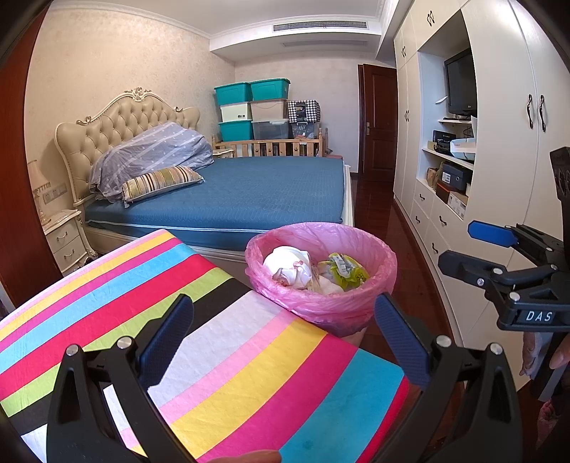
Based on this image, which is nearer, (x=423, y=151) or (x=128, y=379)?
(x=128, y=379)

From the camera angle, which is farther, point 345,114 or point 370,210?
point 345,114

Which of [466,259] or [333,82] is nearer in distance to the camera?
[466,259]

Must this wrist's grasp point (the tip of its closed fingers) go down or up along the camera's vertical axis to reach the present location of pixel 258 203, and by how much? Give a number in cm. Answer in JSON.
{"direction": "up", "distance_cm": 18.0}

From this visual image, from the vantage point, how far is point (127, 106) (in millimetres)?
1489

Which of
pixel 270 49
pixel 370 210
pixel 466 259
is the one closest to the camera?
pixel 466 259

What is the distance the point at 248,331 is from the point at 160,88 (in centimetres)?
294.6

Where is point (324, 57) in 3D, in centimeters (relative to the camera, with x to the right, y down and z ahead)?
(71.2, -317.6, 293.5)

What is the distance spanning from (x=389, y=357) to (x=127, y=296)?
108.1cm

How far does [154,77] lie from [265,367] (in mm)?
2993

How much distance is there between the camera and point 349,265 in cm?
41.1

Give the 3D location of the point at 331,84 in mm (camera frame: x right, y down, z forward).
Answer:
(824, -2672, 3166)

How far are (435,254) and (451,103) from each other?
4.228 feet

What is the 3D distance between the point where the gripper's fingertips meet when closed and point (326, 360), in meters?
0.14

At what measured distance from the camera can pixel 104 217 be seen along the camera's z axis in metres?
1.18

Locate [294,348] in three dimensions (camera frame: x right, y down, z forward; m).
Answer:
(0.011, 0.129, 0.228)

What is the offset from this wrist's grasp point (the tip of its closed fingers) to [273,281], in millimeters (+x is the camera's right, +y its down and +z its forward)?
(-15, 26, 156)

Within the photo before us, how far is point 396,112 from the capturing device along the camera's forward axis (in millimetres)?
2919

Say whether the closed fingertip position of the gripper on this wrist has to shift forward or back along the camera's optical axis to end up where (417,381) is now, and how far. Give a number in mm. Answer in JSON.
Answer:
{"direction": "back", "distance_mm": 72}

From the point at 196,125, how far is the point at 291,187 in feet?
8.02

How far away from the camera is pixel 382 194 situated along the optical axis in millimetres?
3060

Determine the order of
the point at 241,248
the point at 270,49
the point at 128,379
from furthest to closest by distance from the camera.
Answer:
the point at 270,49 > the point at 241,248 > the point at 128,379

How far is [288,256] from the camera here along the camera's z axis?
296 mm

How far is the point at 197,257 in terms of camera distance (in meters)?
0.39

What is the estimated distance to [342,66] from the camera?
294.4cm

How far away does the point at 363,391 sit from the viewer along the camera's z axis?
171mm

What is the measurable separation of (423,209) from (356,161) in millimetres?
2436
